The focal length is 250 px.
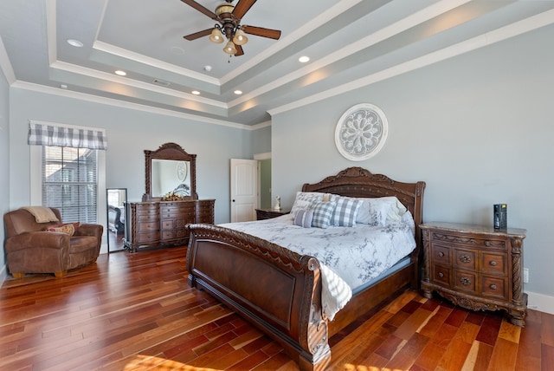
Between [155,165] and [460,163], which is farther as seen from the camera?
[155,165]

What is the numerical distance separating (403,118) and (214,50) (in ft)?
9.68

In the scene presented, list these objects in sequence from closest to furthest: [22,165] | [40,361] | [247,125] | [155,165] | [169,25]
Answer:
[40,361] < [169,25] < [22,165] < [155,165] < [247,125]

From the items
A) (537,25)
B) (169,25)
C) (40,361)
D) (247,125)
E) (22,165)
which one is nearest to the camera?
(40,361)

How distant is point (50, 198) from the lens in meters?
4.38

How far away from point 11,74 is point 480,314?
6685 mm

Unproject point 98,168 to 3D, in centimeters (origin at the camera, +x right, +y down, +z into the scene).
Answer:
(-335, -32, 477)

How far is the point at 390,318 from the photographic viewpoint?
244 cm

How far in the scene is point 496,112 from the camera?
2781mm

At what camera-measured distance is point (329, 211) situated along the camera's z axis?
3188 mm

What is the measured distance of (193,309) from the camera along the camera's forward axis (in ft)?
8.64

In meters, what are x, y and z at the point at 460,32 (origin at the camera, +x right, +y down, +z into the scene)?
(1.93, -1.61, 2.69)

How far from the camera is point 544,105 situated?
252cm

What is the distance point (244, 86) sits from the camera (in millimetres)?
4766

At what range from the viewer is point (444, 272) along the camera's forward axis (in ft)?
8.94

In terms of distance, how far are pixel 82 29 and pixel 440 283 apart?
5.00m

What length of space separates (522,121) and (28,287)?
19.7ft

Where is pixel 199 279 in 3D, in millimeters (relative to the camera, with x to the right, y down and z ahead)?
(-933, 1131, 3068)

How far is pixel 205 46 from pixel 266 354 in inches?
155

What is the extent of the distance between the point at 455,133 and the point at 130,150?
551 cm

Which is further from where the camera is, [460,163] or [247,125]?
[247,125]

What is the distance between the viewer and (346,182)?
4012 mm

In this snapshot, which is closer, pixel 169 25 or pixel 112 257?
pixel 169 25
